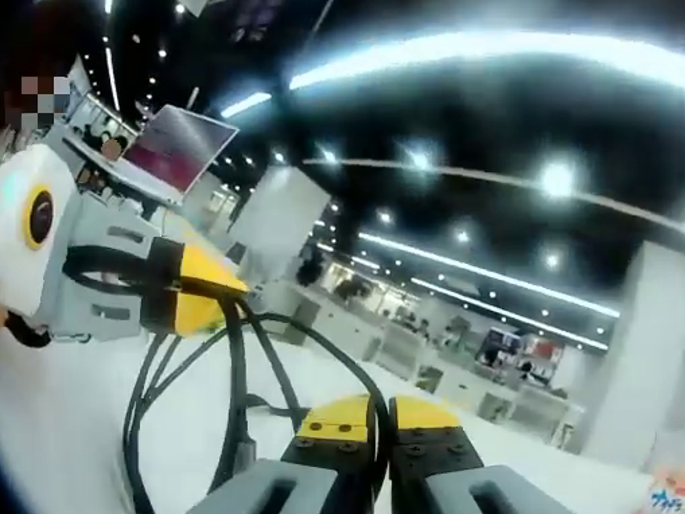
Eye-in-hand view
1. which one is more distant pixel (291, 294) or pixel (540, 88)
pixel (291, 294)
2. Tell me: pixel (358, 145) or pixel (456, 147), which is nearer the camera?
pixel (456, 147)
3. Depth estimate for pixel (505, 209), please. [metres] No need to be exact. Number only.
3.3
4. quick q: pixel (516, 398) farther from cam than pixel (481, 261)?
No.
